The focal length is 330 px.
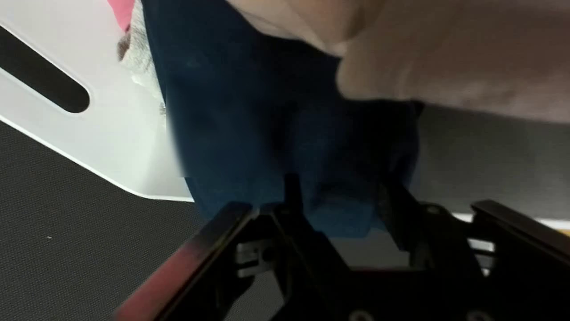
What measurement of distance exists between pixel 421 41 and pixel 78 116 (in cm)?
32.9

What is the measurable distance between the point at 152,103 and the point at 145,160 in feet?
0.211

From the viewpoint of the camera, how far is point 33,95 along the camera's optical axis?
283 mm

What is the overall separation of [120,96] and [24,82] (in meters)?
0.081

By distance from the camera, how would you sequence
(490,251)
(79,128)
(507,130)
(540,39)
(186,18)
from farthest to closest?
1. (79,128)
2. (186,18)
3. (507,130)
4. (490,251)
5. (540,39)

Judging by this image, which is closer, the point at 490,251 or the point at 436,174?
the point at 490,251

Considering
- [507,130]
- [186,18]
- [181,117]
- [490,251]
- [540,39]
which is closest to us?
[540,39]

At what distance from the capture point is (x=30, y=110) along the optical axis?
0.919ft

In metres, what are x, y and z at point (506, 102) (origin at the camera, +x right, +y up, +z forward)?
(0.047, 0.013, 0.069)

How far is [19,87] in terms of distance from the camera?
27.5 cm

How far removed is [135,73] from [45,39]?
11.4 centimetres

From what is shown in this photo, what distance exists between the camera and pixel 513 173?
0.492 ft

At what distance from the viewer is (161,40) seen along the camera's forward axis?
0.205 m

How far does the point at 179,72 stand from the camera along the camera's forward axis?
0.205 meters

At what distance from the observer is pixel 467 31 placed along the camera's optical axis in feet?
0.234

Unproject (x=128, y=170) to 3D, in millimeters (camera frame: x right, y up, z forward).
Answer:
(-167, -10, 347)

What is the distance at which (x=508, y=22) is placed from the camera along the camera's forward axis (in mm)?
66

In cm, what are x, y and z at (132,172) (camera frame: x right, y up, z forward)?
(-16.4, -1.2, 35.0)

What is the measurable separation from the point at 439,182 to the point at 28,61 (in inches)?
13.15

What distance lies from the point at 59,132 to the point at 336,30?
29.0cm

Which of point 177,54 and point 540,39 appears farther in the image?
point 177,54

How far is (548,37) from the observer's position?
2.43 inches

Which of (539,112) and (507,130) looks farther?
(507,130)
